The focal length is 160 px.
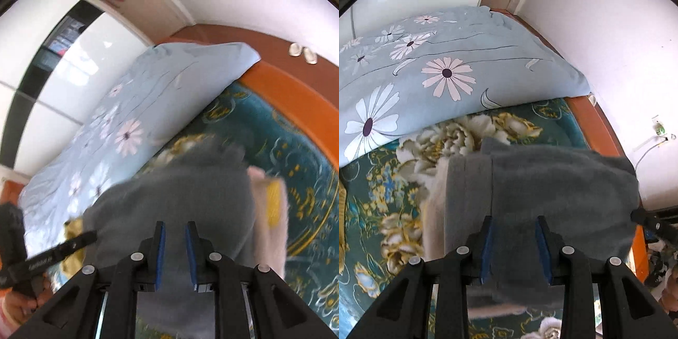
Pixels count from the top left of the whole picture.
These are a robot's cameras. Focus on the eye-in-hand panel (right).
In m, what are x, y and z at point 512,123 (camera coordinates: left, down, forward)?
(-0.010, -0.115, 0.389)

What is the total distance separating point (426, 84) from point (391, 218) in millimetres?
310

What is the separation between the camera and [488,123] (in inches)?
14.83

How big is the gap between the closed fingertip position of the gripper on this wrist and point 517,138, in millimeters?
277

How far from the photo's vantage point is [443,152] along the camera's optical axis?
1.111ft

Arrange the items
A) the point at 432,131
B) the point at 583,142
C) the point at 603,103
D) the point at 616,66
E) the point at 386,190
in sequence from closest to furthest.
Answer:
the point at 386,190 → the point at 432,131 → the point at 583,142 → the point at 616,66 → the point at 603,103

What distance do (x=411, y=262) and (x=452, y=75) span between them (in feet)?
1.331

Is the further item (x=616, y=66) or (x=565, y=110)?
(x=616, y=66)

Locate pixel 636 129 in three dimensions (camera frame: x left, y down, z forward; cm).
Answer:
(-114.5, -38.8, 108.3)

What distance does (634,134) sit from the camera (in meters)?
1.113

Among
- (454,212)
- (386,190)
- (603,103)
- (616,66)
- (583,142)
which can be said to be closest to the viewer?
(454,212)

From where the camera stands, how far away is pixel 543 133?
40.2cm

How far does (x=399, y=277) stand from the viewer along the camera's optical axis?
4.9 cm

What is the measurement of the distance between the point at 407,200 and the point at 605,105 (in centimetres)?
165.9

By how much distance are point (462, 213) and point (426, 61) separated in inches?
17.13

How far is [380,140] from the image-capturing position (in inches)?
10.93

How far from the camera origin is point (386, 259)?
0.743ft

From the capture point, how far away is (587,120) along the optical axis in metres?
0.484

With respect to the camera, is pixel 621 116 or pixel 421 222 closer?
pixel 421 222

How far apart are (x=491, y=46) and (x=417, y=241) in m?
0.564

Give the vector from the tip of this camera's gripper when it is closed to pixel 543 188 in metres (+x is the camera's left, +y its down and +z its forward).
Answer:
(-0.030, -0.024, 0.022)

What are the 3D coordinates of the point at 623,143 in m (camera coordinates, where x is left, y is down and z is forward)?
(-1.102, -0.267, 1.243)

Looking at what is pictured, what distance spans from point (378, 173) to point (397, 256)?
186 mm

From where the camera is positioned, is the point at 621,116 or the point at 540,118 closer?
the point at 540,118

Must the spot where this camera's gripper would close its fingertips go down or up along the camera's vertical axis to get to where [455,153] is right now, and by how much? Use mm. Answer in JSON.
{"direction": "up", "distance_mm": 78}

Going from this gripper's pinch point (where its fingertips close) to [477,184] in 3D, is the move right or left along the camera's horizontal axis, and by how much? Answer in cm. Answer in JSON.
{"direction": "left", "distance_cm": 3.1}

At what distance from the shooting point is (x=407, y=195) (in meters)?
0.288
